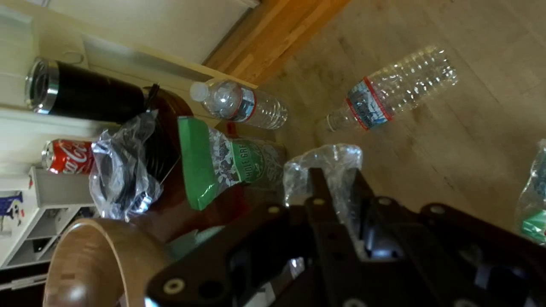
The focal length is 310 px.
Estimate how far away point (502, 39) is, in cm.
39.9
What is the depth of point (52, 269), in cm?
48.9
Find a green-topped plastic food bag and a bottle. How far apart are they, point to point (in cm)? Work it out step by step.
Green-topped plastic food bag: at (224, 161), depth ≈ 46.4 cm
Bottle: at (237, 103), depth ≈ 48.4 cm
Difference in the image plane ≈ 9.0 cm
Depth difference = 48.4 - 46.4 = 2.0 cm
Straight-line distance = sqrt(difference in the image plane^2 + depth difference^2) = sqrt(9.0^2 + 2.0^2) = 9.2 cm
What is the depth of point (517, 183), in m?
0.379
